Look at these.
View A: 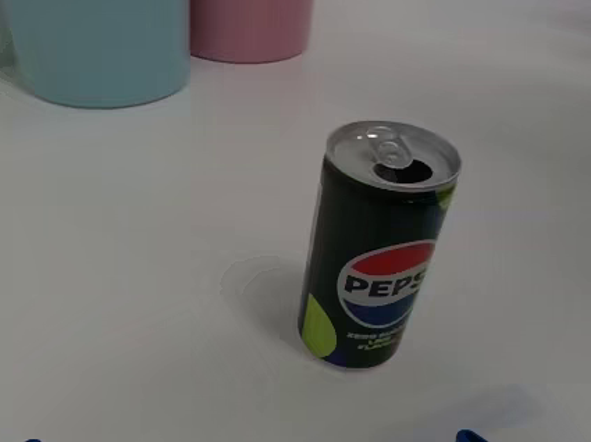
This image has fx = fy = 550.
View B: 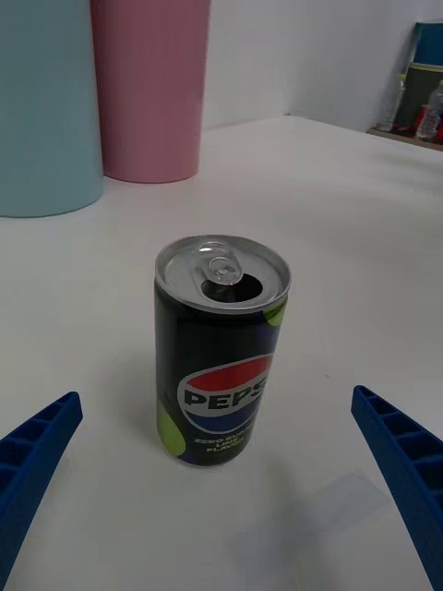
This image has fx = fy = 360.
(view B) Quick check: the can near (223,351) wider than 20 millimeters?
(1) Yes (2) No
(1)
